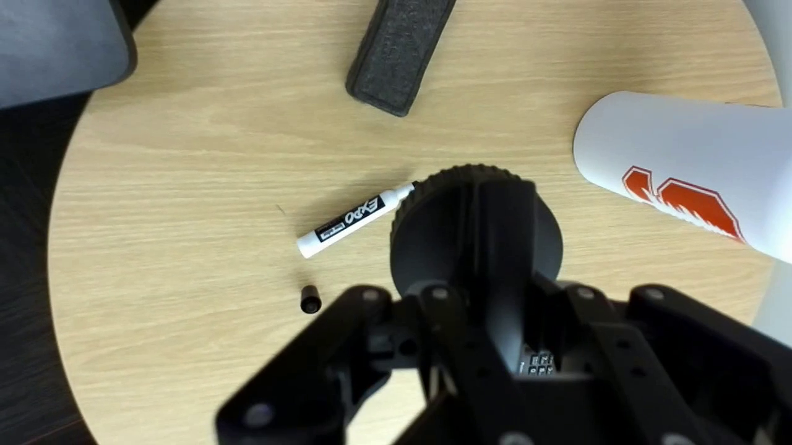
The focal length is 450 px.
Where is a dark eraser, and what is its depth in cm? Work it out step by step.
Pixel: (408, 20)
Edge pixels: (365, 33), (429, 59)
Apparent span = √((429 − 365)² + (59 − 33)²) = 69 px
True span ≈ 5.2 cm
Depth = focal length × true span / apparent span = 450 × 5.2 / 69 = 33.9 cm
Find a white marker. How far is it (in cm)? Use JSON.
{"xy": [334, 230], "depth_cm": 38.7}
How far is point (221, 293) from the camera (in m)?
0.40
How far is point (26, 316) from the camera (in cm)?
108.6
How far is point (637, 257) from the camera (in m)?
0.50
